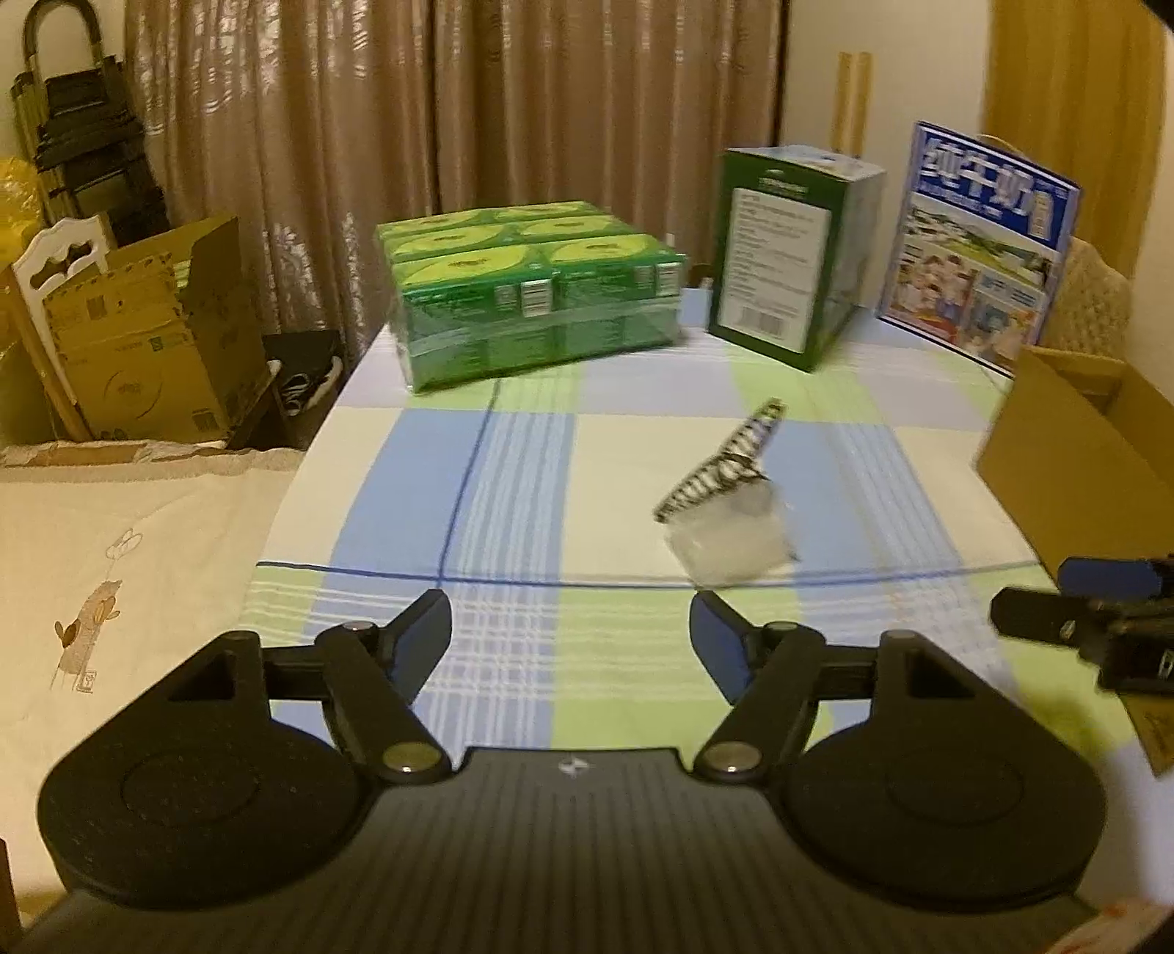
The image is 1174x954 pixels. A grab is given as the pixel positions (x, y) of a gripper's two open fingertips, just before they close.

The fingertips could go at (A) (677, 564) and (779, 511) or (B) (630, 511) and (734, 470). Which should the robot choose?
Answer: A

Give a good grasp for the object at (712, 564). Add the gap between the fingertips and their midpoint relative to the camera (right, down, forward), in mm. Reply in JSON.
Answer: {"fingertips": [[678, 558], [787, 522]], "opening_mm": 85, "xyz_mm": [102, 45, 334]}

